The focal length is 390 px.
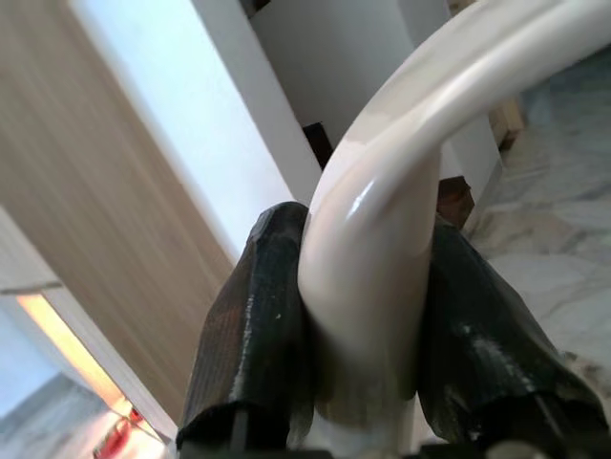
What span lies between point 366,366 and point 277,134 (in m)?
0.935

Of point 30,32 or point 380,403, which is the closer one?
point 380,403

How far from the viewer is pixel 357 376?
0.063m

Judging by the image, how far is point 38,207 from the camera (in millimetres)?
943

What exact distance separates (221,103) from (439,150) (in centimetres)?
96.2

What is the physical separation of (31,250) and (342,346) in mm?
1091

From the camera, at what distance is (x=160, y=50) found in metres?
0.939

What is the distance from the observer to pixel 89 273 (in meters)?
1.002

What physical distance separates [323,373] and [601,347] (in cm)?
116.3

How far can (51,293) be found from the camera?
42.29 inches

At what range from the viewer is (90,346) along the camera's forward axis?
1.199m

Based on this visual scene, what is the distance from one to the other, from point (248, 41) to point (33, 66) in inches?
20.84

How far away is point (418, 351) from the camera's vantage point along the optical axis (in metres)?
0.064

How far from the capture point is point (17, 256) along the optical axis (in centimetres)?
106.1

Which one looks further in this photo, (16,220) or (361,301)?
(16,220)

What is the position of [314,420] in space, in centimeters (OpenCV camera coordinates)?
(0.2, 3.5, 6.8)

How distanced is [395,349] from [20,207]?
110.1 cm

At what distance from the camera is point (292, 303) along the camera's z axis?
0.059 m

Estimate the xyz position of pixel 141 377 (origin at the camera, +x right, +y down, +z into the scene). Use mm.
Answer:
(-445, 424, 1057)

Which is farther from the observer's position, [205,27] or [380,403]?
[205,27]

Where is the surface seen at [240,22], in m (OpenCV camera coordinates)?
(-0.150, -0.465, 0.904)
